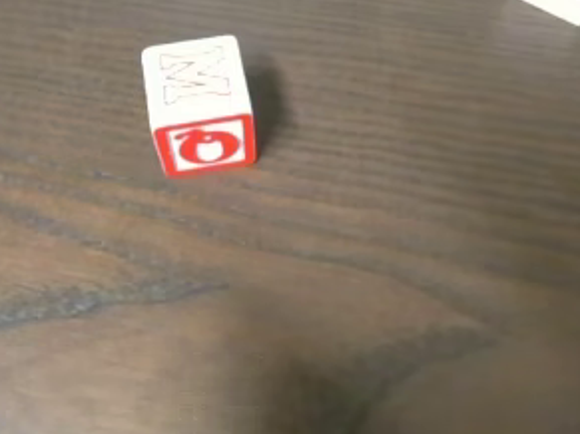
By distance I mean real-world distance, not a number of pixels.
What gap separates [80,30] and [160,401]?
140 mm

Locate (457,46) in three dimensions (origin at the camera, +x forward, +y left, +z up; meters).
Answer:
(0.235, -0.062, 0.063)

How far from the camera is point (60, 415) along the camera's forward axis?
179 millimetres

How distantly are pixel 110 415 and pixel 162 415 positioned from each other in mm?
14

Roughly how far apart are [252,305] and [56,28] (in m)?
0.131

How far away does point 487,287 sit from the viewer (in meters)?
0.195

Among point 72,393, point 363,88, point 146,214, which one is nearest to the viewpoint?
point 72,393

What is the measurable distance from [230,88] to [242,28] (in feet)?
0.190

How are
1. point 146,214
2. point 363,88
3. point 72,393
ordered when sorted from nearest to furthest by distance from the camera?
point 72,393 < point 146,214 < point 363,88

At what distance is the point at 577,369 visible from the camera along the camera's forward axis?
0.185 metres

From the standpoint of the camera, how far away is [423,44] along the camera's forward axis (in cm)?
23.5

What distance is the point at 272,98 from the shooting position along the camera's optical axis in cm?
22.5

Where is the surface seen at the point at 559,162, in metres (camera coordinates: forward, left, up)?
(0.214, -0.090, 0.018)

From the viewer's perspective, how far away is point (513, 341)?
189 millimetres

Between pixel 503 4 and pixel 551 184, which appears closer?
pixel 551 184

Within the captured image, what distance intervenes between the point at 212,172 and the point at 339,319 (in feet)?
0.208

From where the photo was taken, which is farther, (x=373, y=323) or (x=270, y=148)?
(x=270, y=148)

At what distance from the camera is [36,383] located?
183 mm

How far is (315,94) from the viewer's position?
226mm

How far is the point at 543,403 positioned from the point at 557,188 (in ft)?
0.228

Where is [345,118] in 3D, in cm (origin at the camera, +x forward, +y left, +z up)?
(22.1, -1.9, 3.4)

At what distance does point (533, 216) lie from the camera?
20.6cm

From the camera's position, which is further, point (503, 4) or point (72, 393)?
point (503, 4)
